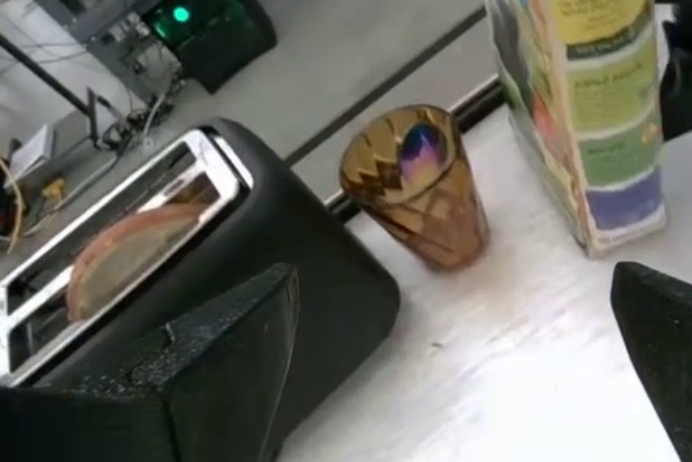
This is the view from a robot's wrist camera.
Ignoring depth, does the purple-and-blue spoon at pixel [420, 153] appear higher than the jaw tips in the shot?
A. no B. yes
B.
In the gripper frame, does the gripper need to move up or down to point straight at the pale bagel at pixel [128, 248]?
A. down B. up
A.
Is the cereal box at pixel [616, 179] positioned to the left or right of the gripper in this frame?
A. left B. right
B.
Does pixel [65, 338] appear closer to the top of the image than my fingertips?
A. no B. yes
A.
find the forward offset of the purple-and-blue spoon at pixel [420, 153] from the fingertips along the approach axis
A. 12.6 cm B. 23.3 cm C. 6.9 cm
B.
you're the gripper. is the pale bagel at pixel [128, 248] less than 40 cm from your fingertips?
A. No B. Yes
B.
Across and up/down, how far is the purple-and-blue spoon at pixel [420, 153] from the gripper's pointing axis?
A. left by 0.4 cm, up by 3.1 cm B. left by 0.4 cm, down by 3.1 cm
B.
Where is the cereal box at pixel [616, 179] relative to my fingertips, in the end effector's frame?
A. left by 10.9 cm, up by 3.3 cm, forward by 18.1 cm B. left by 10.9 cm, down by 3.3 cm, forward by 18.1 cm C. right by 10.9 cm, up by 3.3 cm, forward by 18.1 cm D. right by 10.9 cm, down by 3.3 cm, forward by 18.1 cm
D.
